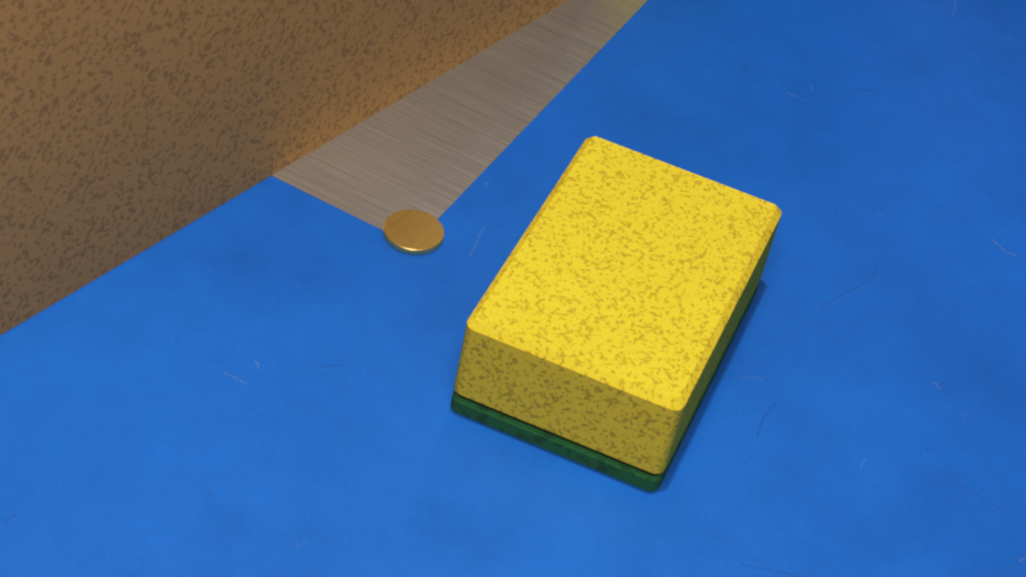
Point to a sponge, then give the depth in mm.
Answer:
(615, 312), 572 mm

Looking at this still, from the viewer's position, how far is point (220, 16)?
1.895 ft

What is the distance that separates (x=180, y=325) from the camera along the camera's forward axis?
591 millimetres

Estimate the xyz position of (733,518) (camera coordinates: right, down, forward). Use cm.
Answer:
(5.9, 6.1, 57.1)

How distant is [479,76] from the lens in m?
0.696

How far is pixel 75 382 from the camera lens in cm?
56.9

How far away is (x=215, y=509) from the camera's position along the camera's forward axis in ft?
1.788

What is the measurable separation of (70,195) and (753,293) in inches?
7.89

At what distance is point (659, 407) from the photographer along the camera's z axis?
0.552 metres

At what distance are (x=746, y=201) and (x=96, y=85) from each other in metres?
0.188

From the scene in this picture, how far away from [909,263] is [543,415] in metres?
0.152

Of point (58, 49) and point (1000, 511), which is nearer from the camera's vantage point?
point (58, 49)

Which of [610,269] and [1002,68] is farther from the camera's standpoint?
[1002,68]

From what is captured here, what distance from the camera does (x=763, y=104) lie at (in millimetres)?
710

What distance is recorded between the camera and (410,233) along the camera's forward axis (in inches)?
24.84

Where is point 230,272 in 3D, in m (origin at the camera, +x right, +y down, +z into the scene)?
(-0.080, -0.004, 0.610)

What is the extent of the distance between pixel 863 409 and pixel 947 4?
0.719 feet

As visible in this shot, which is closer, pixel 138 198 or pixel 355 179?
pixel 138 198
